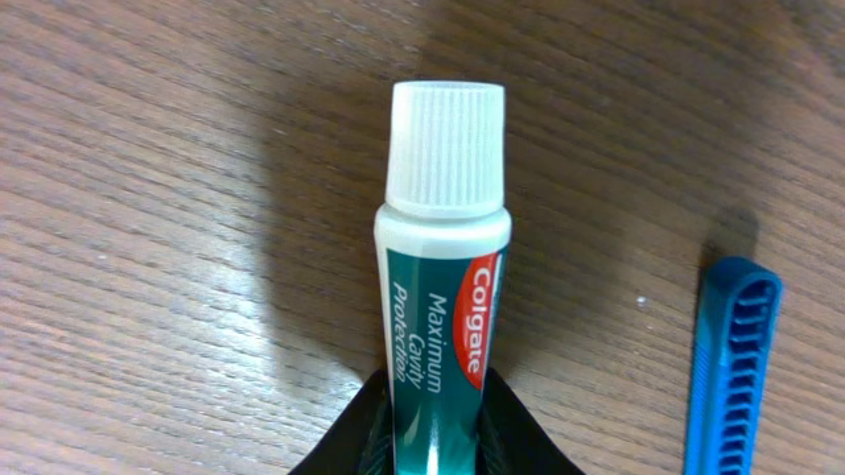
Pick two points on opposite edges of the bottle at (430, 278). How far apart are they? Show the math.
Physical size: about 2.0 cm
Edge pixels: (380, 278), (499, 278)
Size in pixels = 499 - 380 = 119 px
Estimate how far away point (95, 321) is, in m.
0.088
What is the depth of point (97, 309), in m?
0.087
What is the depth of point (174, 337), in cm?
8.9
